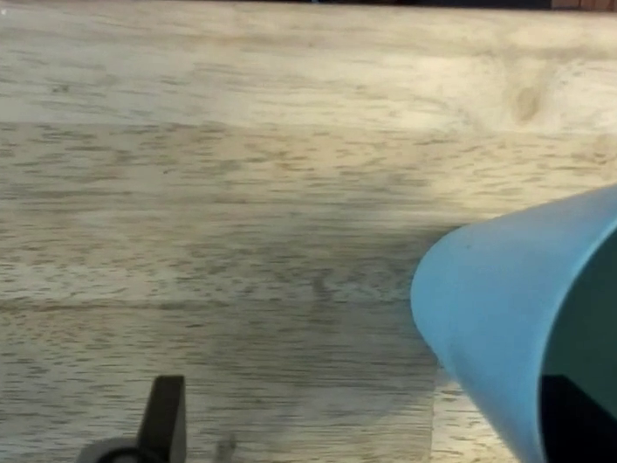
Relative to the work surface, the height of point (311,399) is 0.0 cm.
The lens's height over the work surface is 24.0 cm.
